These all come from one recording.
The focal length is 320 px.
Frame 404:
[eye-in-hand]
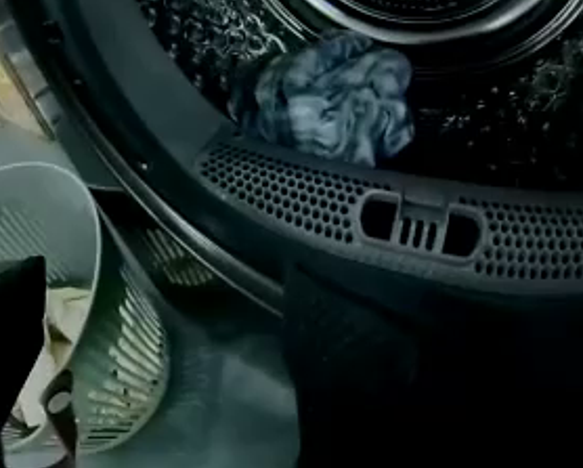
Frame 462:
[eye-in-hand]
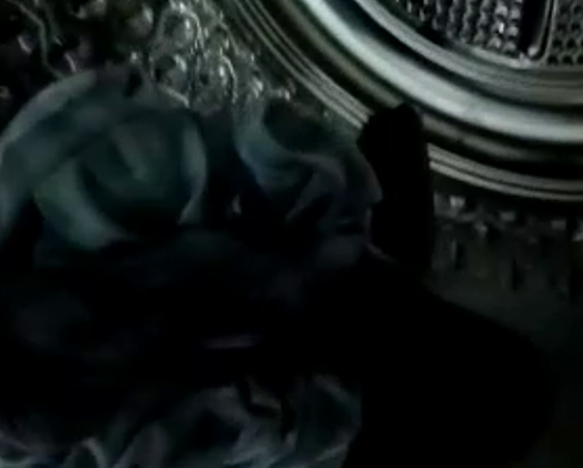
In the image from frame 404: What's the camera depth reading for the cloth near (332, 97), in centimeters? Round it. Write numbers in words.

twenty-six centimetres

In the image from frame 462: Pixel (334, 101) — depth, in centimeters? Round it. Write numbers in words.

thirty-one centimetres

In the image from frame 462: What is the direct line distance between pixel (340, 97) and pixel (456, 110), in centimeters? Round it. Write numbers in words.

eleven centimetres

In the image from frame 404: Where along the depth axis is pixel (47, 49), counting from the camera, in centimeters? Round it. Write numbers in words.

thirteen centimetres

